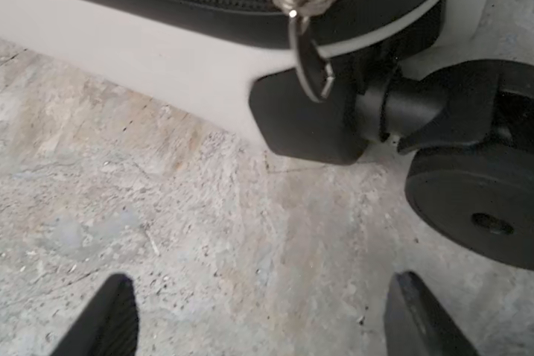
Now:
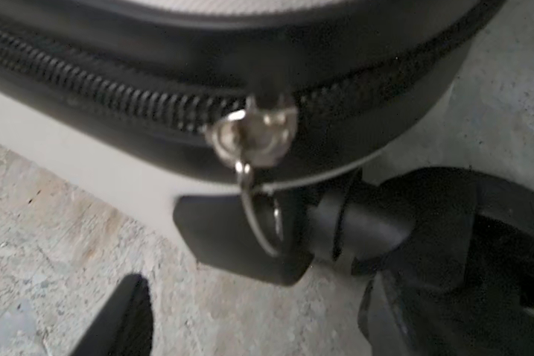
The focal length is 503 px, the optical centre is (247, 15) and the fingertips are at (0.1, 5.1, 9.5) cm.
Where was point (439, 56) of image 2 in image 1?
out of view
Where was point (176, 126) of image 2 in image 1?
out of view
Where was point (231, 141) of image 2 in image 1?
out of view
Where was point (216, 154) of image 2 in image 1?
[280, 9]
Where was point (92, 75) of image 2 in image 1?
out of view
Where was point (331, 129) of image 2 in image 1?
out of view
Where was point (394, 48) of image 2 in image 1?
out of view
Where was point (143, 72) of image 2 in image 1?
out of view
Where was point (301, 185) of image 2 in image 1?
[347, 51]
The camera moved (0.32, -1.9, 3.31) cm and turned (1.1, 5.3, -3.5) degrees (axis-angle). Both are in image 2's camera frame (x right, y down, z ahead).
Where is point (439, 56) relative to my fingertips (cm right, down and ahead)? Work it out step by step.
Same point in image 1: out of view, so can't triangulate
Depth by eye ≈ 8.9 cm
Right of the camera = (x - centre x) × depth / focal length = (439 - 247) × 8.9 / 503 = 3.4 cm
Down from the camera = (y - centre y) × depth / focal length = (56 - 15) × 8.9 / 503 = 0.7 cm
From the fingertips = (right, down, depth) - fingertips = (3.4, 0.7, 8.9) - (0.1, 5.1, 9.5) = (3.3, -4.4, -0.6) cm
Would closing now pinch that exact spot? no
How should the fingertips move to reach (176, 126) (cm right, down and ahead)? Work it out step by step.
Same point in image 1: out of view, so can't triangulate
Depth by eye ≈ 8.7 cm
Right of the camera = (x - centre x) × depth / focal length = (176 - 247) × 8.7 / 503 = -1.2 cm
Down from the camera = (y - centre y) × depth / focal length = (126 - 15) × 8.7 / 503 = 1.9 cm
From the fingertips = (right, down, depth) - fingertips = (-1.2, 1.9, 8.7) - (0.1, 5.1, 9.5) = (-1.3, -3.2, -0.8) cm
Would closing now pinch that exact spot? no
